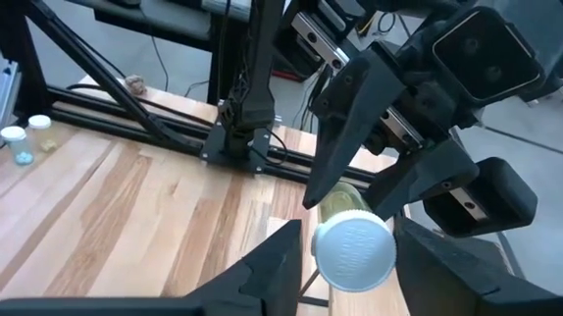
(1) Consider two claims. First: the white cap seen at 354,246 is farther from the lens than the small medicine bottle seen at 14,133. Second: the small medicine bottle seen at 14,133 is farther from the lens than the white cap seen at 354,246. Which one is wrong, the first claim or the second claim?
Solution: the first claim
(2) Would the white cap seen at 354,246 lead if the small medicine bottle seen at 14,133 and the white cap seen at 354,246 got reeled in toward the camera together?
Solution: yes
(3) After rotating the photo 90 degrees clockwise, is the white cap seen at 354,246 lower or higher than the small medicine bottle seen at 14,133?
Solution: lower
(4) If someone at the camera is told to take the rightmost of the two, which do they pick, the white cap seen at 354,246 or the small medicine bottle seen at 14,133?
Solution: the white cap
